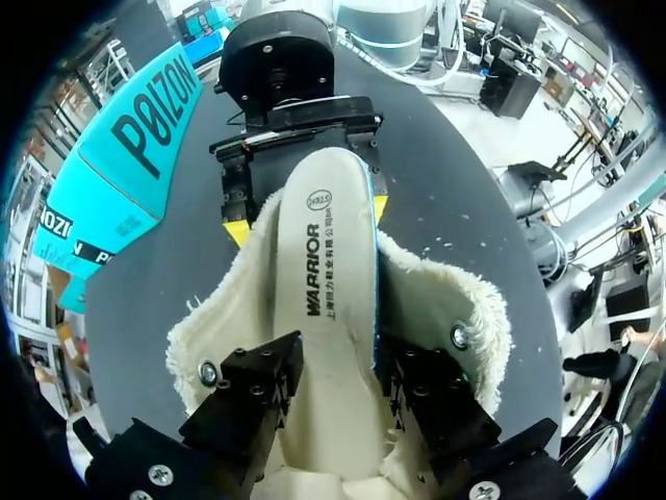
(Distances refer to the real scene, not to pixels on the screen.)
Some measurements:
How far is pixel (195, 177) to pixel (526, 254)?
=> 38.6 cm.
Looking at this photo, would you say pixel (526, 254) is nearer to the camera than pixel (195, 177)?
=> Yes.
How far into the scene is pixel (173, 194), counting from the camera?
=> 20.5 cm.
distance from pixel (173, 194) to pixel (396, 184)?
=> 25.8 cm.
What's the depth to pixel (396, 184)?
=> 19.7 cm.
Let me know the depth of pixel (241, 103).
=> 12.1 cm.
